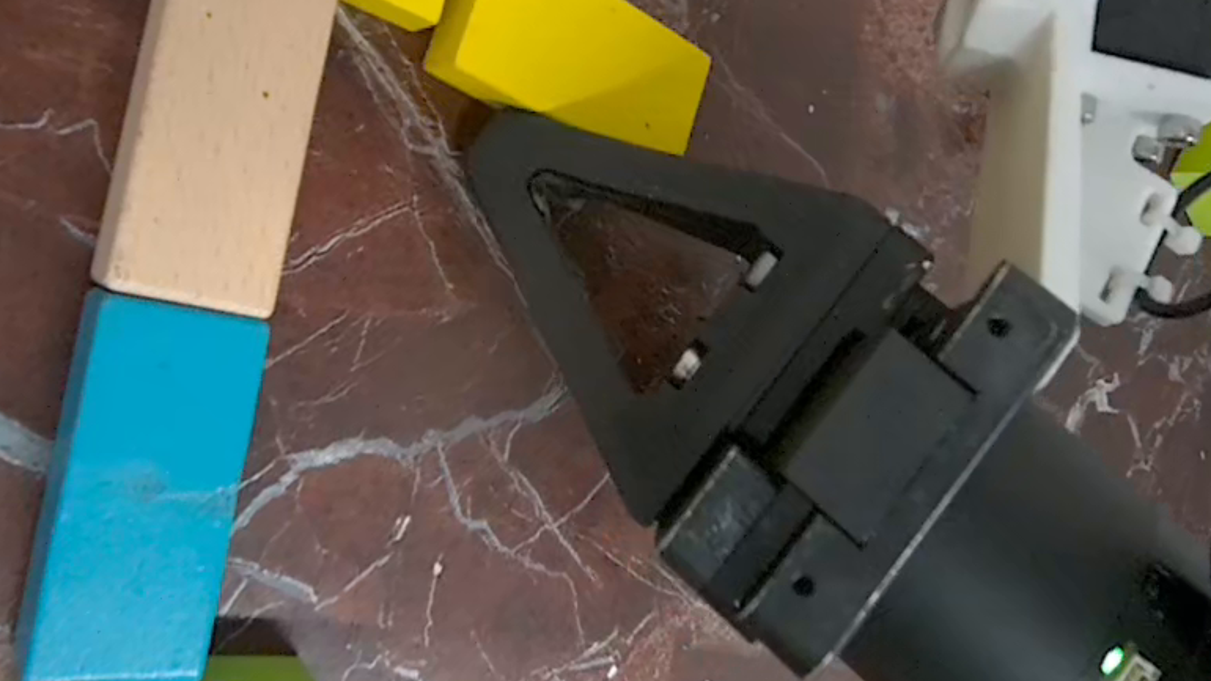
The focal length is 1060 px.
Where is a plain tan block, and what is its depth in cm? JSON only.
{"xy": [217, 123], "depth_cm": 18.2}
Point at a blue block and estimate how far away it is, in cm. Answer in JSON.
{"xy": [143, 485], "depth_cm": 17.7}
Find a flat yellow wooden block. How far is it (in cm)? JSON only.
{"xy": [563, 32], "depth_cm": 21.9}
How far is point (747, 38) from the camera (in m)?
0.267
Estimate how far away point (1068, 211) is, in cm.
18.1
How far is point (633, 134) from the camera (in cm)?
23.0
